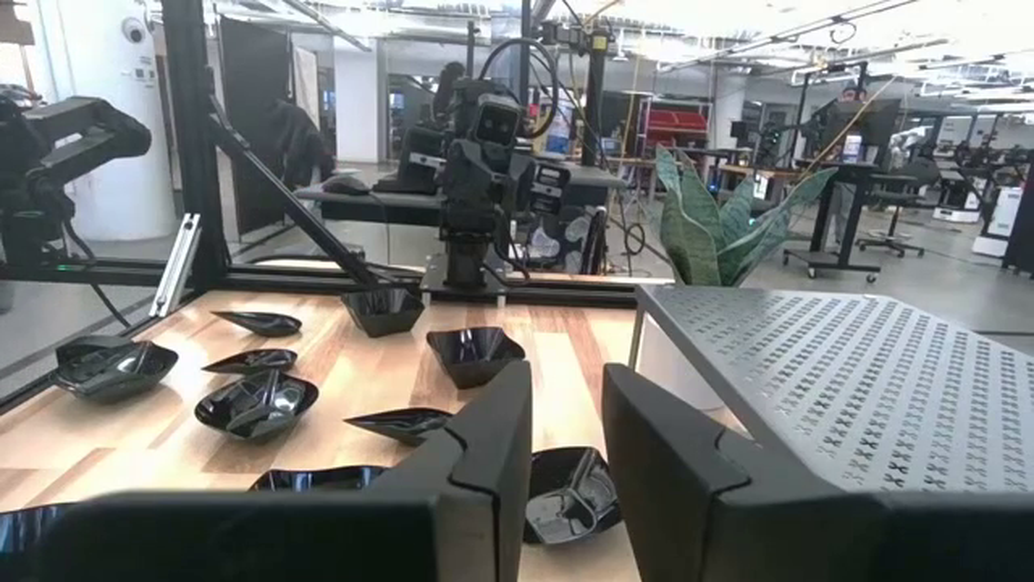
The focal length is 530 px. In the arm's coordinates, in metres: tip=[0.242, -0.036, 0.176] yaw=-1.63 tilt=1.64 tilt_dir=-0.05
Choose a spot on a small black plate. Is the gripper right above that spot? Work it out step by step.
Small black plate: at (404, 425)
Going straight down, the gripper lands: below the image
Error right in the image ≈ -0.089 m
Error up in the image ≈ 0.272 m
Image right, in the arm's axes = (cos(yaw), sin(yaw)) = (cos(-1.63), sin(-1.63)) = (-0.059, -0.998)
Image up, in the arm's axes = (-sin(yaw), cos(yaw)) = (0.998, -0.059)
Move = error right × image right + error up × image up = -0.089 × (-0.059, -0.998) + 0.272 × (0.998, -0.059) = (0.277, 0.073) m
Target = tip + move = (0.242, -0.036) + (0.277, 0.073) = (0.519, 0.037) m
Length of the move = √(0.277² + 0.073²) = 0.286 m
Lined up (within 0.02 m)? 0.286 ≥ 0.02, so no
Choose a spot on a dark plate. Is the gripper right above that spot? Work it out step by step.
Dark plate: at (469, 366)
Going straight down, the gripper lands: below the image
Error right in the image ≈ -0.046 m
Error up in the image ≈ 0.359 m
Image right, in the arm's axes = (cos(yaw), sin(yaw)) = (cos(-1.63), sin(-1.63)) = (-0.059, -0.998)
Image up, in the arm's axes = (-sin(yaw), cos(yaw)) = (0.998, -0.059)
Move = error right × image right + error up × image up = -0.046 × (-0.059, -0.998) + 0.359 × (0.998, -0.059) = (0.361, 0.025) m
Target = tip + move = (0.242, -0.036) + (0.361, 0.025) = (0.603, -0.011) m
Length of the move = √(0.361² + 0.025²) = 0.362 m
Lined up (within 0.02 m)? 0.362 ≥ 0.02, so no
